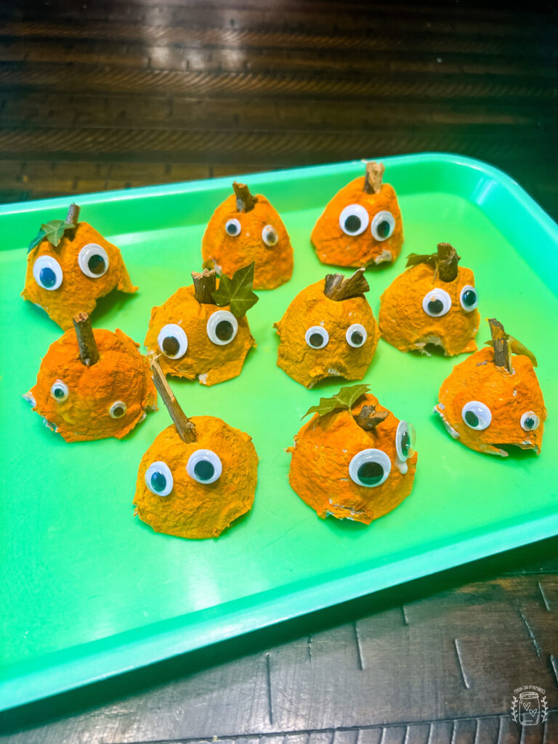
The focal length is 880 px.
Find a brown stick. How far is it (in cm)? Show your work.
Position in the image: (173, 404)
Opposite edges: (151, 360), (191, 441)
Size in the image = √((191 - 151)² + (441 - 360)²) = 90 px
Physical size ≈ 3.6 cm
Distance = focal length × physical size / size in the image = 880 × 3.6 / 90 = 35.2 cm
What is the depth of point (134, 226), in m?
0.504
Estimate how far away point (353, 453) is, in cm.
35.6
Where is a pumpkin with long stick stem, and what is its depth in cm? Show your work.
Position in the image: (195, 473)
Opposite edges: (155, 359), (200, 537)
Size in the image = √((200 - 155)² + (537 - 359)²) = 184 px
Physical size ≈ 7.6 cm
Distance = focal length × physical size / size in the image = 880 × 7.6 / 184 = 36.3 cm
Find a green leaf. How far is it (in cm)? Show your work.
Position in the image: (338, 400)
Opposite edges: (302, 416), (369, 386)
Size in the image = √((369 - 302)² + (416 - 386)²) = 73 px
Physical size ≈ 3.0 cm
Distance = focal length × physical size / size in the image = 880 × 3.0 / 73 = 36.2 cm
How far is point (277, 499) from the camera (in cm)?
38.5
